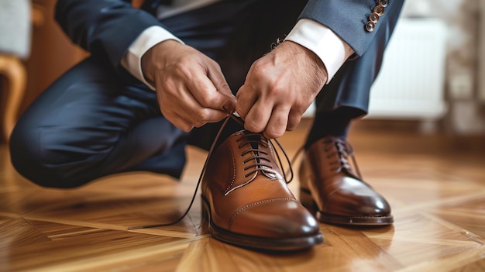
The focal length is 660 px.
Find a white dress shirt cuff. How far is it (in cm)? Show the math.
Position in the image: (321, 44)
Edges: (296, 24), (344, 62)
Size in the image = sqrt((344 - 296)**2 + (62 - 24)**2) = 61 px
Actual size ~ 7.5 cm
Depth = focal length * actual size / size in the image = 660 * 7.5 / 61 = 81.1 cm
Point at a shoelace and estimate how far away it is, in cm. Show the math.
Position in the image: (254, 166)
Edges: (127, 228), (274, 139)
Size in the image = sqrt((274 - 127)**2 + (228 - 139)**2) = 172 px
Actual size ~ 22.2 cm
Depth = focal length * actual size / size in the image = 660 * 22.2 / 172 = 85.2 cm
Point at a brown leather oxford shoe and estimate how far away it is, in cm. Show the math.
Position in the image: (254, 198)
Edges: (215, 149), (294, 249)
Size in the image = sqrt((294 - 215)**2 + (249 - 149)**2) = 127 px
Actual size ~ 15.8 cm
Depth = focal length * actual size / size in the image = 660 * 15.8 / 127 = 82.1 cm
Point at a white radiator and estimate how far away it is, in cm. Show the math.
Position in the image: (411, 74)
Edges: (393, 118), (435, 19)
Size in the image = sqrt((435 - 393)**2 + (118 - 19)**2) = 108 px
Actual size ~ 41.3 cm
Depth = focal length * actual size / size in the image = 660 * 41.3 / 108 = 252.4 cm
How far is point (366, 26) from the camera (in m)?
0.836
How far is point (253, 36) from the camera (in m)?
1.110
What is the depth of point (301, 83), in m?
0.795
